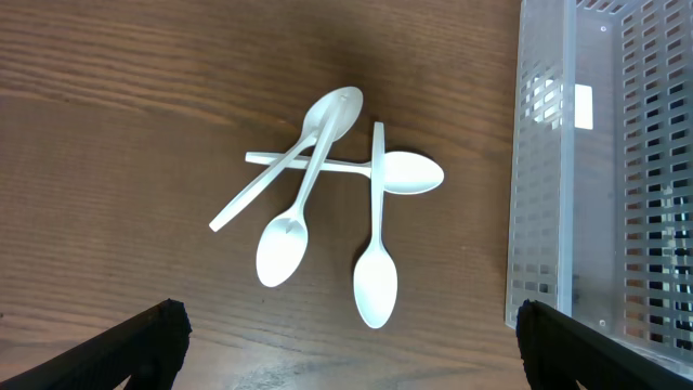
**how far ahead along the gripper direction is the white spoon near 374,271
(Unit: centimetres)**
~16 centimetres

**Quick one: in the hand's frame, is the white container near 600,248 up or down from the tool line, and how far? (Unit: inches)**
down: 4 inches

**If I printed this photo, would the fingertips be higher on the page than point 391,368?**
yes

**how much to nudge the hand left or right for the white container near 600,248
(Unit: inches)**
right: 9 inches

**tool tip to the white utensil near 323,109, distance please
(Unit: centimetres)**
~23 centimetres

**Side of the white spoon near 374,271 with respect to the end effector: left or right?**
right

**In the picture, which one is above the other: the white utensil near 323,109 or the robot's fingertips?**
the white utensil near 323,109

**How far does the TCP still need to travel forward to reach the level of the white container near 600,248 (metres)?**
~0.19 metres

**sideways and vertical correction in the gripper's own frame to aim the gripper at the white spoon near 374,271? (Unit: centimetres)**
right: 2 centimetres, down: 11 centimetres

